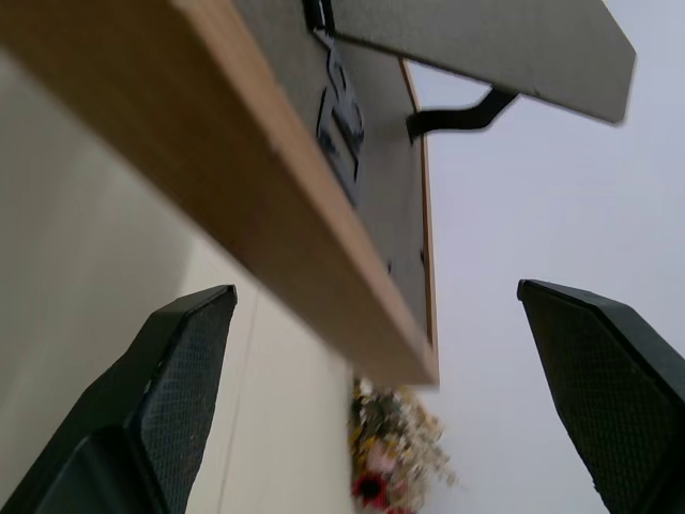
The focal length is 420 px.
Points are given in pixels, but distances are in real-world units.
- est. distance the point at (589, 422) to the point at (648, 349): 2 cm
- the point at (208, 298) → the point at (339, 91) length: 6 cm
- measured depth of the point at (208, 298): 8 cm
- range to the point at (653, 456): 6 cm
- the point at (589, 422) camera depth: 8 cm
